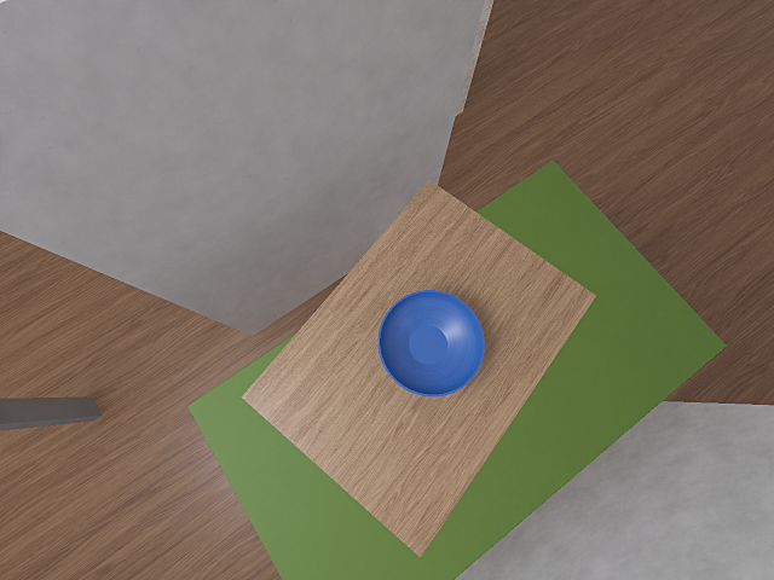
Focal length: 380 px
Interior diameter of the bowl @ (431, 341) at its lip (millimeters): 196 millimetres
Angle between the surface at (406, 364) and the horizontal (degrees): 29°
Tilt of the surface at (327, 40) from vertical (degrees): 0°
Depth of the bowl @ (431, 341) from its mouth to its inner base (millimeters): 49 millimetres
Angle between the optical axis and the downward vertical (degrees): 15°
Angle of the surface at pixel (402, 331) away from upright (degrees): 61°
